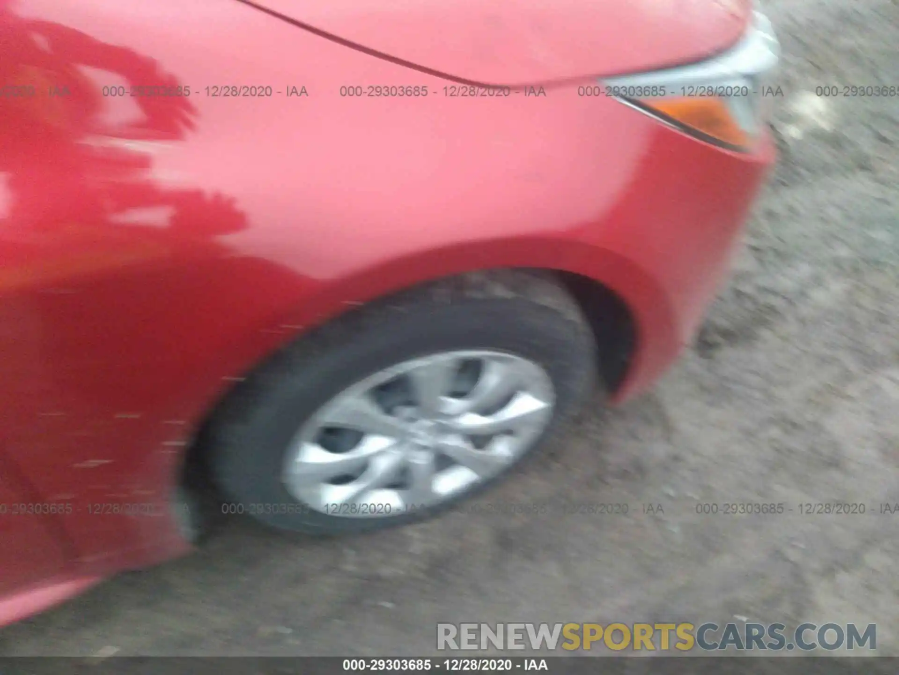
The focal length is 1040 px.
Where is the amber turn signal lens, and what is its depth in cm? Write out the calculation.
Position in the image: (702, 117)
Edges: (642, 100), (749, 138)
Span in pixels = √((749 - 642)² + (138 - 100)²) = 114 px
True span ≈ 16.2 cm
Distance from the camera = focal length × true span / span in pixels = 1040 × 16.2 / 114 = 147.8 cm
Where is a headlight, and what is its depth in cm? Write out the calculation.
Position in the image: (711, 91)
Edges: (621, 100), (770, 77)
Span in pixels = √((770 - 621)² + (100 - 77)²) = 151 px
True span ≈ 21.9 cm
Distance from the camera = focal length × true span / span in pixels = 1040 × 21.9 / 151 = 150.8 cm
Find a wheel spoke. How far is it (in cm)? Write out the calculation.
Position in the image: (335, 462)
Edges: (287, 475), (395, 443)
Span in pixels = √((395 - 287)² + (475 - 443)²) = 113 px
True span ≈ 17.6 cm
Distance from the camera = focal length × true span / span in pixels = 1040 × 17.6 / 113 = 162.0 cm
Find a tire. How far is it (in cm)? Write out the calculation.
Position in the image: (378, 348)
Edges: (213, 475), (583, 316)
Span in pixels = √((583 - 213)² + (475 - 316)²) = 403 px
True span ≈ 57.9 cm
Distance from the camera = focal length × true span / span in pixels = 1040 × 57.9 / 403 = 149.4 cm
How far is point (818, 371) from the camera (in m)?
2.079
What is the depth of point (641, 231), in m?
1.469
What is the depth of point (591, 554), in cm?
185.4
